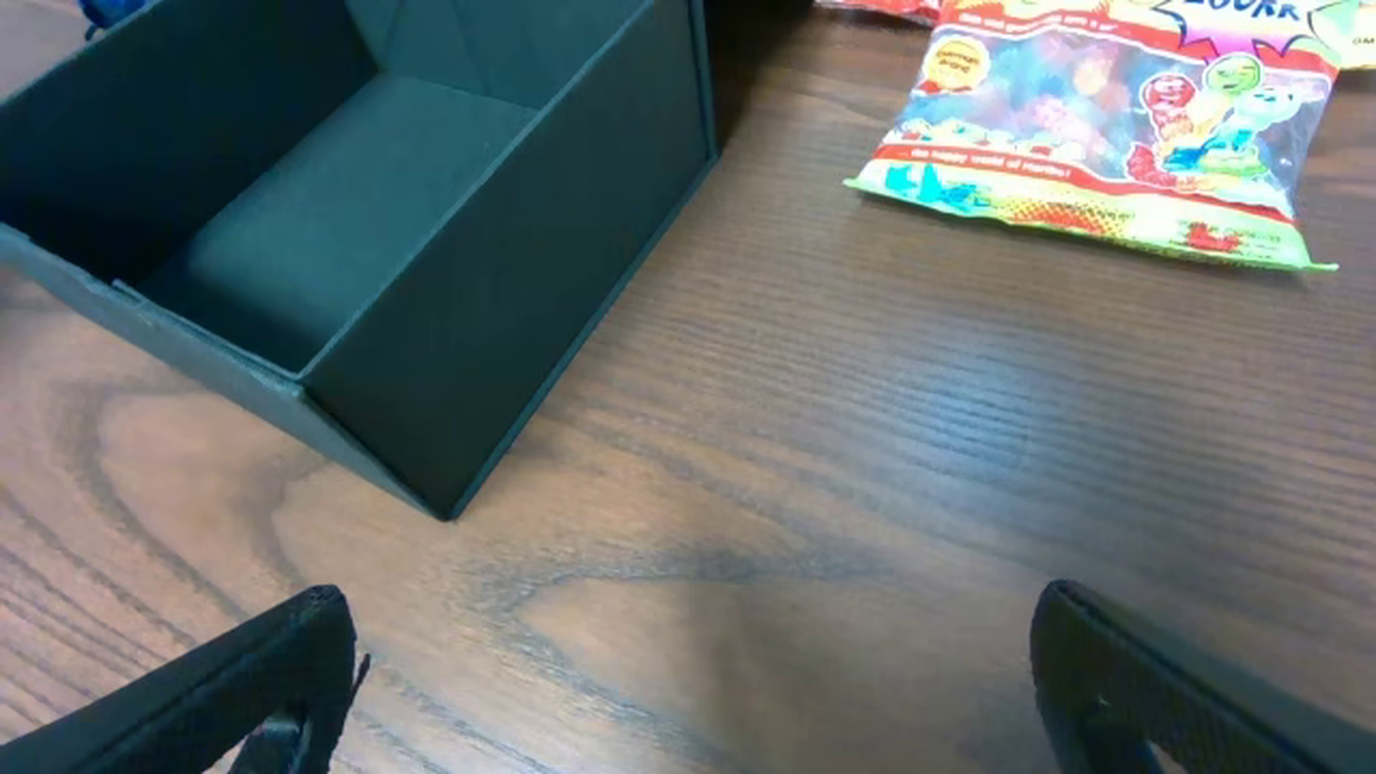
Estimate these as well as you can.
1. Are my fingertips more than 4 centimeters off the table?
yes
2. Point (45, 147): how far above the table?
Point (45, 147) is 6.2 centimeters above the table.
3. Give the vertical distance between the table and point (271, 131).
Point (271, 131) is 1.5 centimeters above the table.
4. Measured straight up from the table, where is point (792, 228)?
Measured up from the table, point (792, 228) is at 0.0 centimeters.
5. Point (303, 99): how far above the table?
Measured up from the table, point (303, 99) is at 1.7 centimeters.
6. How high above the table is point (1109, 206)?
Relative to the table, the height of point (1109, 206) is 1.8 centimeters.
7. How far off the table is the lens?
The camera is 19.6 centimeters above the table.
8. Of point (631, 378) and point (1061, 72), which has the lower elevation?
Of point (631, 378) and point (1061, 72), point (631, 378) is lower.
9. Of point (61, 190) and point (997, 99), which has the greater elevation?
Of point (61, 190) and point (997, 99), point (61, 190) is higher.
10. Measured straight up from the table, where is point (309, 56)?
Point (309, 56) is 3.1 centimeters above the table.
